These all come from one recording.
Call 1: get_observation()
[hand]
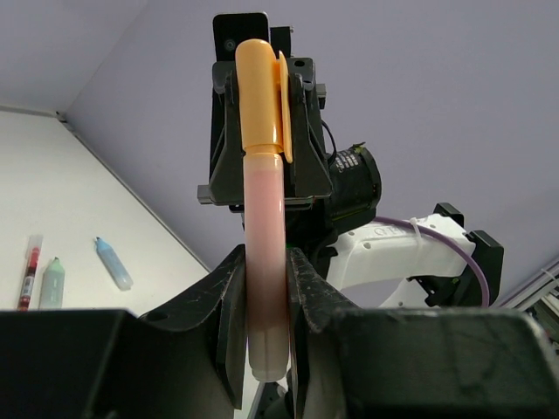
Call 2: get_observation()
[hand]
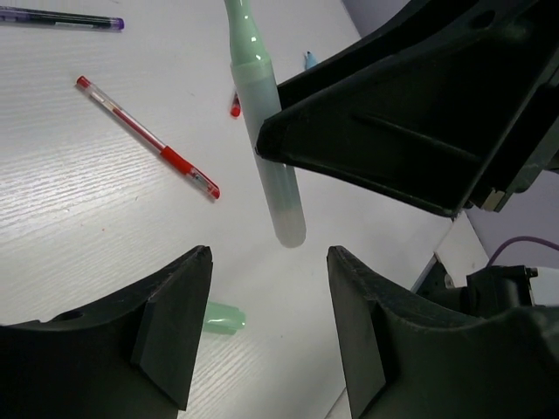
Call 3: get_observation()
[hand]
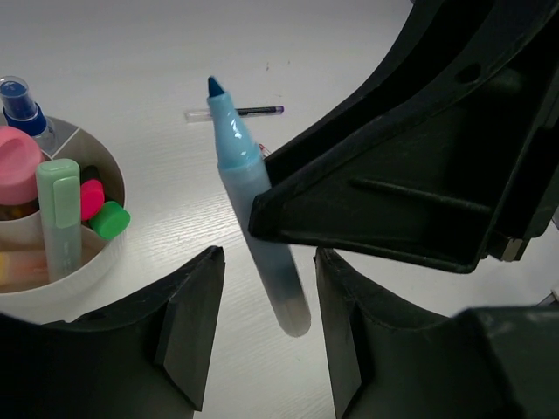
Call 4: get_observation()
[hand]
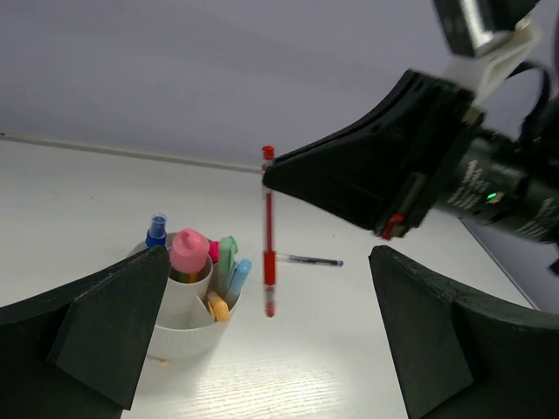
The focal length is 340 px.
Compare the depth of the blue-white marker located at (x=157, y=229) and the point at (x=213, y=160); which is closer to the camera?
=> The blue-white marker located at (x=157, y=229).
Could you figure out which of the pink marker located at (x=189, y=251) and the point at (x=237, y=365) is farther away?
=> The point at (x=237, y=365).
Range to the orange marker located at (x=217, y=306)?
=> 37.2 cm.
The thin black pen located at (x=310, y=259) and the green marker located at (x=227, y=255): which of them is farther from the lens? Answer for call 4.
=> The thin black pen.
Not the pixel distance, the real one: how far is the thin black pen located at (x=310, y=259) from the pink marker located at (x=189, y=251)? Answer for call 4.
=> 30.7 cm.
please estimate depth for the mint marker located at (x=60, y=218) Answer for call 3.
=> 21.4 cm.
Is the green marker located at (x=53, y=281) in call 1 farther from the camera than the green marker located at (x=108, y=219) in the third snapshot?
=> Yep.
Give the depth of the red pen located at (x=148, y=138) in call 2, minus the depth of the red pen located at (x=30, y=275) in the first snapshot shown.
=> -13.0 cm.
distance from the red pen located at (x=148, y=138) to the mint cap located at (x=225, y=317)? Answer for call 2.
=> 16.8 cm.
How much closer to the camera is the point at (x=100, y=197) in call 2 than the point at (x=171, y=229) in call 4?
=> 32.0 cm.
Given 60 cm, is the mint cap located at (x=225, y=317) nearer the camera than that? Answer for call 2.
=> Yep.
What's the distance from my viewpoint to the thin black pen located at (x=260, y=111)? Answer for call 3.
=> 47.9 cm.
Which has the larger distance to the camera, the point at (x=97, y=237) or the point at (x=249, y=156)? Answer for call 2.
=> The point at (x=249, y=156).
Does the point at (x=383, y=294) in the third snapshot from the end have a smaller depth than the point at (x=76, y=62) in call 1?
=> Yep.
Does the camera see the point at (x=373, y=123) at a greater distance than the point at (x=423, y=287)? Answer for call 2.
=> Nope.
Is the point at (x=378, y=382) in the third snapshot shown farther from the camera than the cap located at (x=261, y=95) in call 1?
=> Nope.
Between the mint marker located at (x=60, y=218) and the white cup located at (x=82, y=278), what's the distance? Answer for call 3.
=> 6.9 cm.
